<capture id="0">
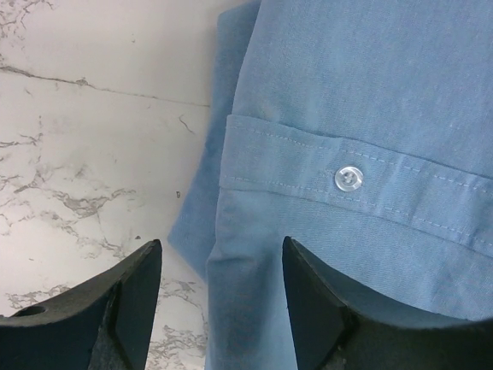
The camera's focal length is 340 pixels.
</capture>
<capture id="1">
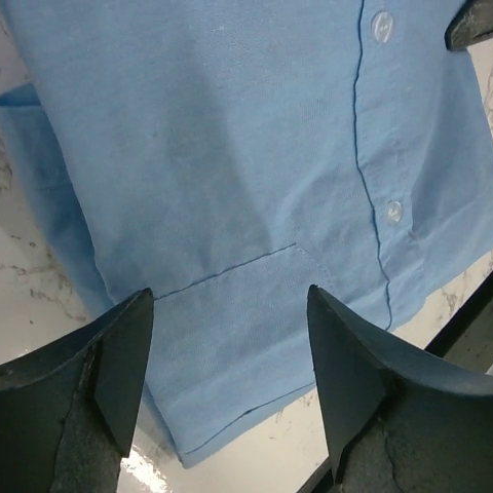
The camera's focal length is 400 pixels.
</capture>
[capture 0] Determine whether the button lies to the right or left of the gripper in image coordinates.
right
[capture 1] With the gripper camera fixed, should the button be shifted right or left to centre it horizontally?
left
